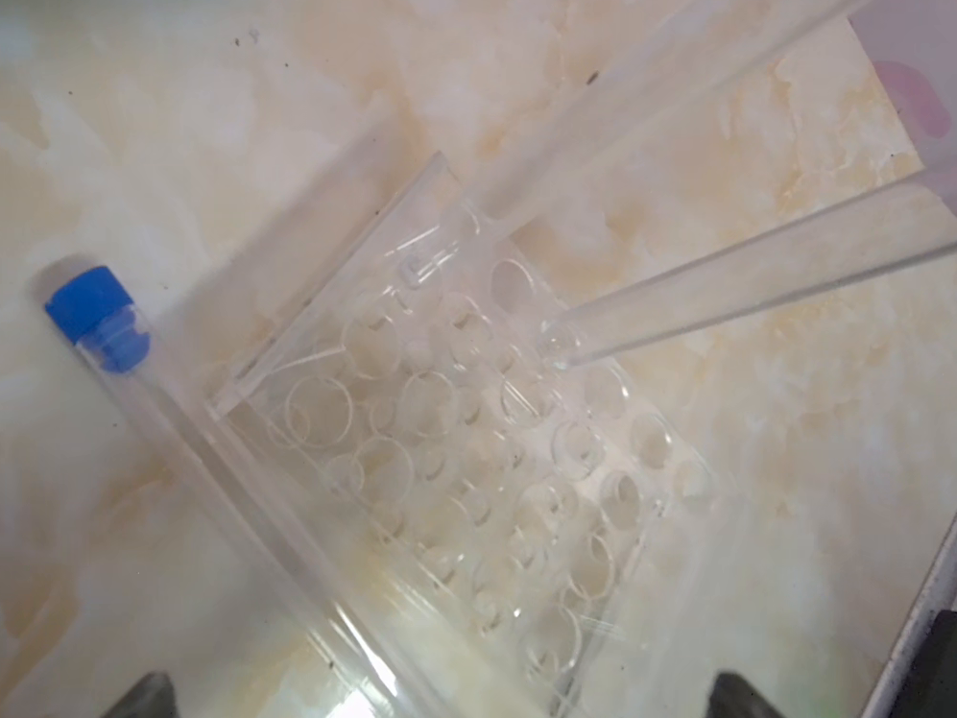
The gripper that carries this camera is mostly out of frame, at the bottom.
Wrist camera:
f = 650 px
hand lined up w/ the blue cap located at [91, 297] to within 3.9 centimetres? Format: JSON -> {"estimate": false}
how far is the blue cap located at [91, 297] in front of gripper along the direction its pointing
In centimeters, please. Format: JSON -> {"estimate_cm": 7.1}
